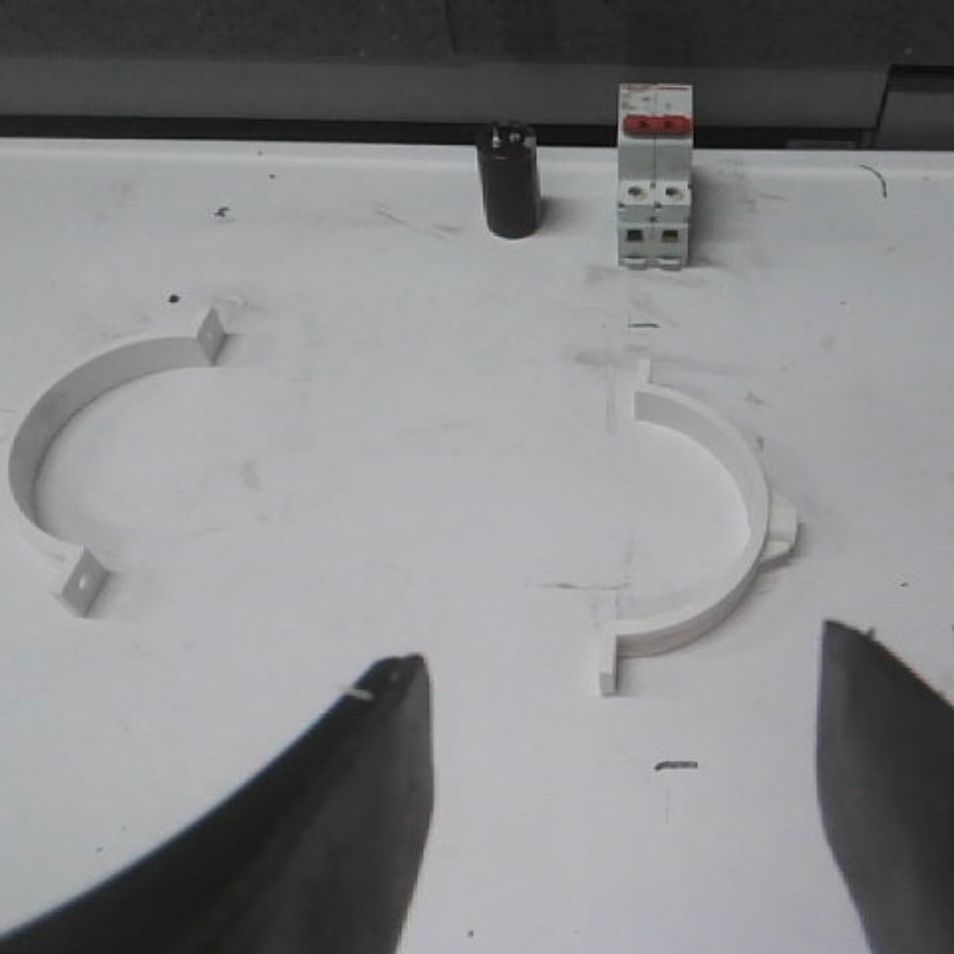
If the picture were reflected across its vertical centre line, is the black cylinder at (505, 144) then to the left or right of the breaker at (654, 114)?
Right
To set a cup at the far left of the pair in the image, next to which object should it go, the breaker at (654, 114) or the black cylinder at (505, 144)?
The black cylinder
